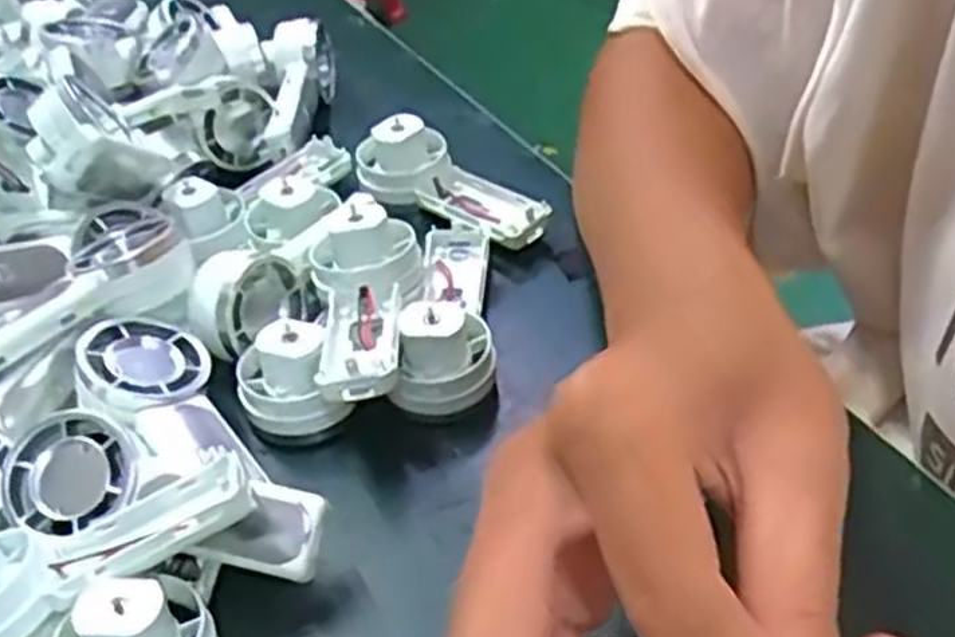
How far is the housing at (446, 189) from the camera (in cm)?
40.8
